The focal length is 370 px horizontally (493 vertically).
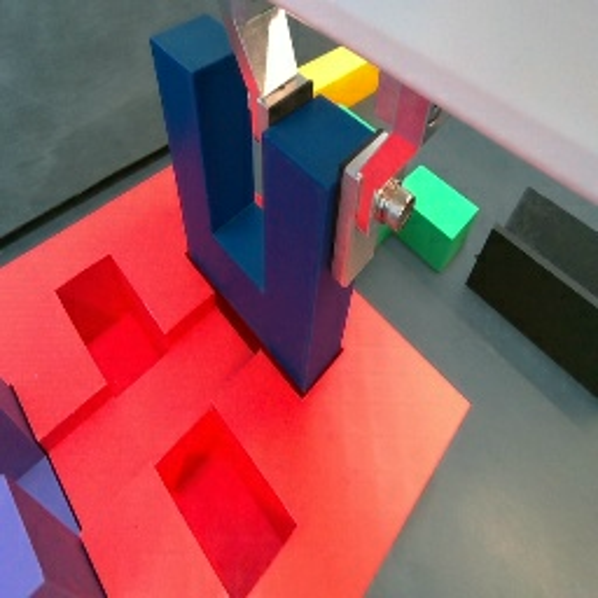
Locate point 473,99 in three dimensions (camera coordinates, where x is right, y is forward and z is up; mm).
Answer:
(33, 66, 28)

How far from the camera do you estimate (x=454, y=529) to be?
0.213 meters

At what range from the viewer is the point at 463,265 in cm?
31.9

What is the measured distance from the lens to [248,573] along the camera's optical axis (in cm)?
18.6

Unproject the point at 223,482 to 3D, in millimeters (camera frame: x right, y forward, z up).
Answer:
(-39, 206, -77)

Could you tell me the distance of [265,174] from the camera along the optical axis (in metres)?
0.135

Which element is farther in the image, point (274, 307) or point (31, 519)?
point (274, 307)

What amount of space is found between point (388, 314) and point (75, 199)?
0.284 m

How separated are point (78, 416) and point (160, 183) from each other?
0.134m

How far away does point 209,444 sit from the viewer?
8.23 inches

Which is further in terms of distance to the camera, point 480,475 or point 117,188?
point 117,188

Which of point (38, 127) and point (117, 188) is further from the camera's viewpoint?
point (117, 188)

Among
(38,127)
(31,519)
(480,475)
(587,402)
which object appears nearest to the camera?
(31,519)

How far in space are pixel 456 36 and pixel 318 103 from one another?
8.1 cm

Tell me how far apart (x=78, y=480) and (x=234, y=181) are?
0.132 meters

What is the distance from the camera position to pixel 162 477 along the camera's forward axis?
0.613 ft

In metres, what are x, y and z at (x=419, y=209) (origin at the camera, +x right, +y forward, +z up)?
(0.106, 0.305, 0.058)

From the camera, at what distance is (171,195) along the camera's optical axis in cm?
25.5

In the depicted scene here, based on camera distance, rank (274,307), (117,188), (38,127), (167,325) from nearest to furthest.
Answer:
(274,307), (167,325), (38,127), (117,188)

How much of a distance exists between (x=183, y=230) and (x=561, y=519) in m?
0.271

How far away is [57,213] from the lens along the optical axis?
317mm

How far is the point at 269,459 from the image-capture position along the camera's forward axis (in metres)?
0.172

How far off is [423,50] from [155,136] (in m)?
0.339
